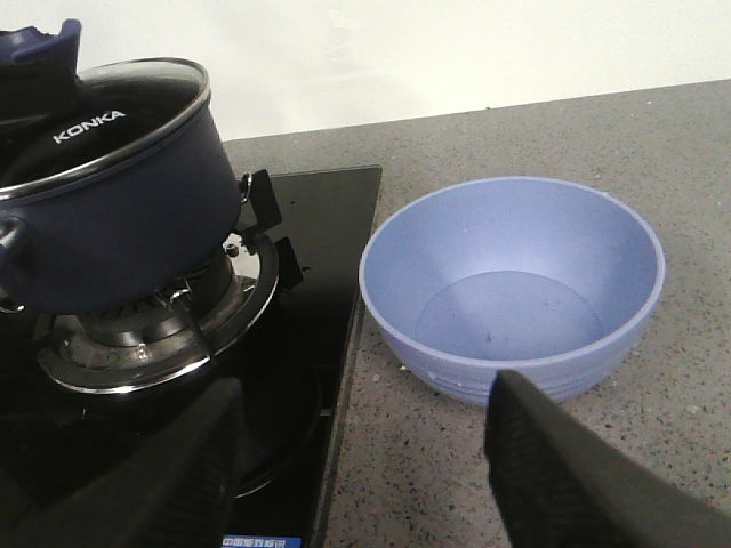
(1) How far is the spot at pixel x=81, y=312 from me, looking through this camera? [cm]
Solution: About 32.5 centimetres
(2) How far is the spot at pixel x=548, y=515 from me, looking through this camera? [cm]
Solution: About 8.5 centimetres
(3) How far is the spot at pixel x=602, y=93 from me, looking through this camera? [cm]
Solution: About 57.2 centimetres
(4) How far is the spot at pixel x=201, y=35 from me, looking through this camera? [cm]
Solution: About 56.0 centimetres
